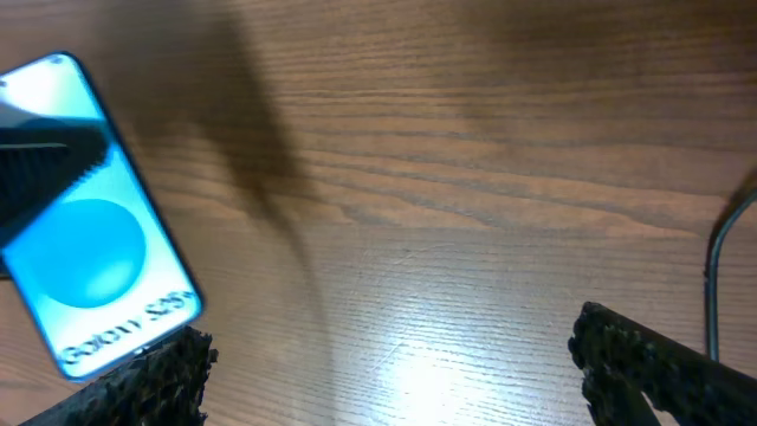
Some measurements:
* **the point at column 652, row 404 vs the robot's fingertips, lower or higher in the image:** Lower
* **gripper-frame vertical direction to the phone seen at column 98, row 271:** Down
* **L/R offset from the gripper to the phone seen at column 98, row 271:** Left by 13.9 centimeters
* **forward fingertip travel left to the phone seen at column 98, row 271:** 8.8 centimeters
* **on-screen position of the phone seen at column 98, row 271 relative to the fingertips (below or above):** Above
